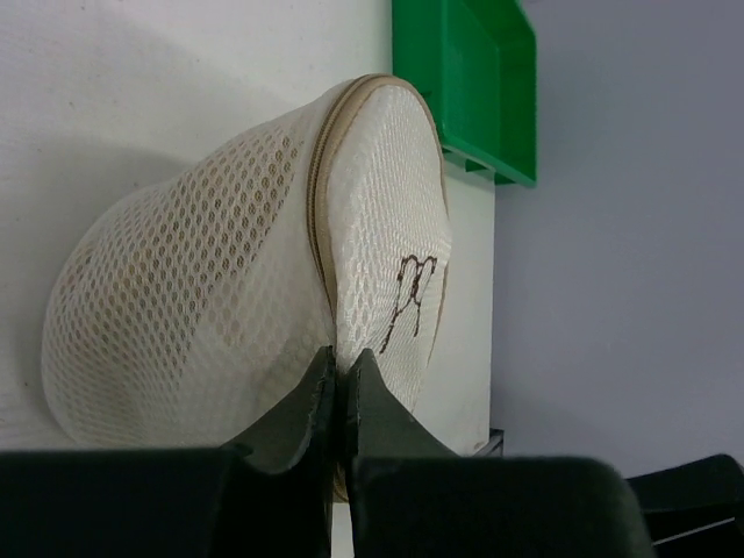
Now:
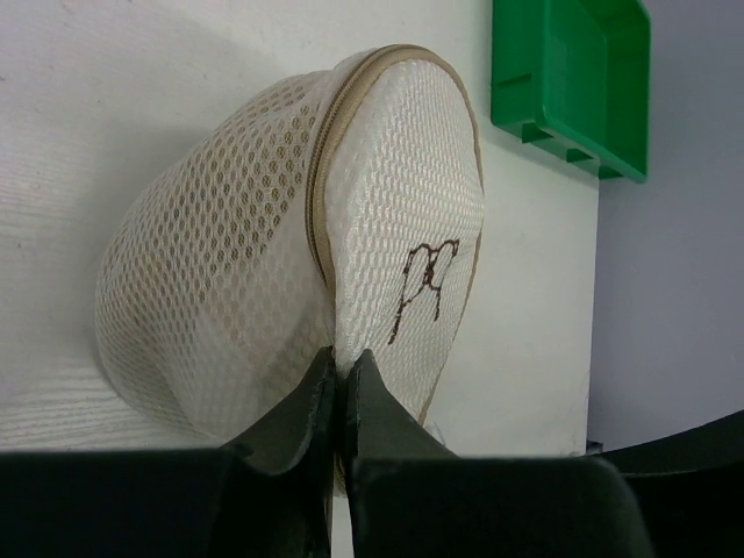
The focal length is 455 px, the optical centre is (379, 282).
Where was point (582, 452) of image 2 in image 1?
[487, 440]
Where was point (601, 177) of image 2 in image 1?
[496, 182]
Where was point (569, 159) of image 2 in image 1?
[467, 169]
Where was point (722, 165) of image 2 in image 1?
[597, 173]
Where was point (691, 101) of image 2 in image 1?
[571, 113]
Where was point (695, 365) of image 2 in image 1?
[579, 354]
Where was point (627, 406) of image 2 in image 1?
[523, 394]
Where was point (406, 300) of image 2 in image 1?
moved
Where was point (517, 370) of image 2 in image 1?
[425, 374]
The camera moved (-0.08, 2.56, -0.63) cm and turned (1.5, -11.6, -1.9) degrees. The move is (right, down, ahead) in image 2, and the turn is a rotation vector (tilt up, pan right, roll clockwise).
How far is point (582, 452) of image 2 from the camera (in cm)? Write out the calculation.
Same point in image 1: (487, 440)
Lens distortion: small
Without the rotation = (487, 440) rotated by (-1.5, 11.6, 1.9) degrees = (586, 471)
Parallax in y = 471 − 452 = 19 px
Pixels from centre = 471 − 282 = 189 px
Depth = (focal length × move down − pixels from centre × move ahead) ÷ parallax = (455 × 2.56 − 189 × (-0.63)) ÷ 19 = (1164.8 − (-119.07)) ÷ 19 = 1283.87 ÷ 19 = 67.6 cm
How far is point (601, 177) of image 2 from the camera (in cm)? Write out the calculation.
Same point in image 1: (496, 182)
Lens distortion: small
Without the rotation = (496, 182) rotated by (-1.5, 11.6, 1.9) degrees = (604, 193)
Parallax in y = 193 − 177 = 16 px
Pixels from centre = 193 − 282 = -89 px
Depth = (focal length × move down − pixels from centre × move ahead) ÷ parallax = (455 × 2.56 − (-89) × (-0.63)) ÷ 16 = (1164.8 − 56.07) ÷ 16 = 1108.73 ÷ 16 = 69.3 cm
